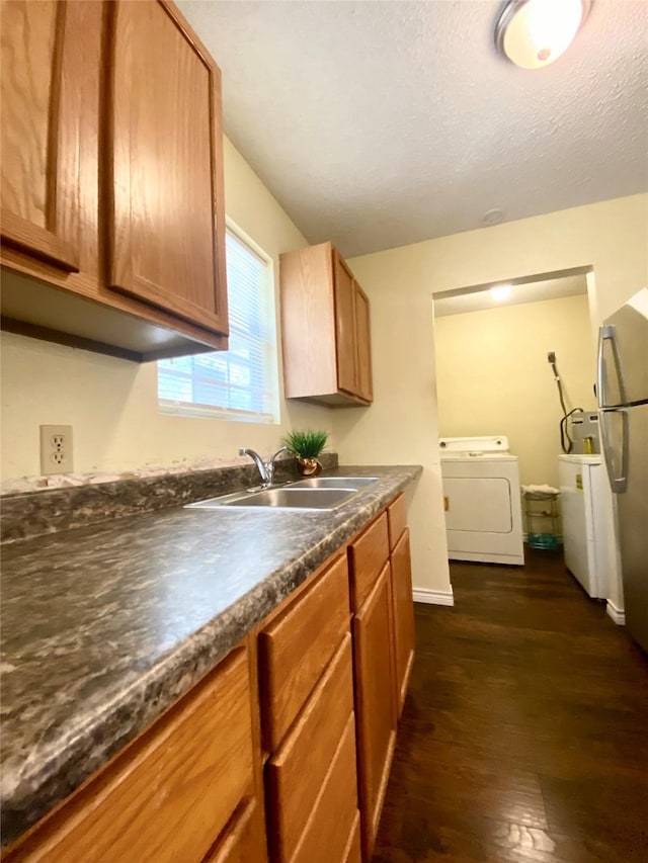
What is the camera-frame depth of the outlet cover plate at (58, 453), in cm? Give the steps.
Edges: (56, 425), (57, 475)
Actual size across the view ≈ 12.2 cm
Apparent size = √((57 − 56)² + (475 − 425)²) = 50 px
Focal length ≈ 370 px
Depth = focal length × actual size ÷ apparent size = 370 × 12.2 ÷ 50 = 90.3 cm
